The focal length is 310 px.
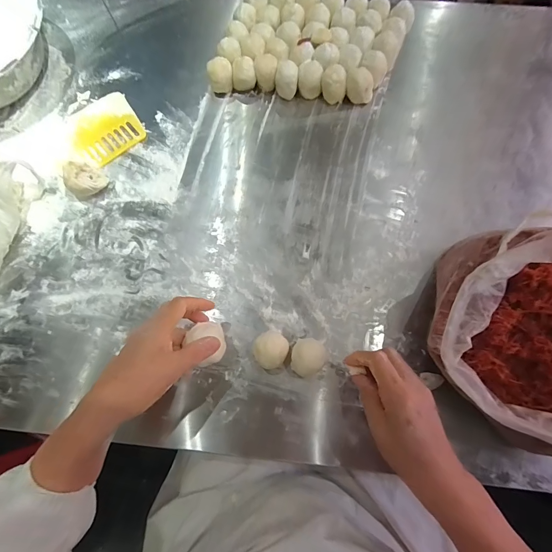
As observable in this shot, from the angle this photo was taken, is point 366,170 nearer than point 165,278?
No

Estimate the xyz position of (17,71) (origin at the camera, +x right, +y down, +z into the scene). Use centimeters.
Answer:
(-39.7, -31.3, 48.7)

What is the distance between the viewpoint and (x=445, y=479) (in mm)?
268

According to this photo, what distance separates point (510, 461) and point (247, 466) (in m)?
0.339

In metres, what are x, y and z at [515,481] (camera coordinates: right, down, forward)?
(0.292, 0.250, 0.378)

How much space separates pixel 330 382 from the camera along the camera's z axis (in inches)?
16.19

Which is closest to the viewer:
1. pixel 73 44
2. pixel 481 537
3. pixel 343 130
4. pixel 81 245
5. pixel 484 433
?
pixel 481 537

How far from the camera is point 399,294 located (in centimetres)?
44.6

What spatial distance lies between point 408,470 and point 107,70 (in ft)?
2.411

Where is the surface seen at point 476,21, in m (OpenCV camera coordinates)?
(0.375, -0.474, 0.601)

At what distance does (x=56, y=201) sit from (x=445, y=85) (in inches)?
27.14

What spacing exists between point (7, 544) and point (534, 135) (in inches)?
32.11

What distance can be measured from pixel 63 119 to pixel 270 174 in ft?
1.189

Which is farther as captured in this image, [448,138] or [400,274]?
[448,138]

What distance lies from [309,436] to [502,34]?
764mm

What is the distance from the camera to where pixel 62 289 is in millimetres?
445

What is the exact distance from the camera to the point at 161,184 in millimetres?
493

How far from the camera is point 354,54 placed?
0.519 meters

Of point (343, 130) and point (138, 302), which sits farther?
point (343, 130)

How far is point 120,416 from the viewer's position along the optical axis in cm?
27.4

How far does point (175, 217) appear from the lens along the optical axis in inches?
18.74

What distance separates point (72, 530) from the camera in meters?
0.267

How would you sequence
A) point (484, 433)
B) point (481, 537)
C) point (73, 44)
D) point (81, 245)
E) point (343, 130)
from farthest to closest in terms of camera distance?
point (73, 44) → point (343, 130) → point (81, 245) → point (484, 433) → point (481, 537)
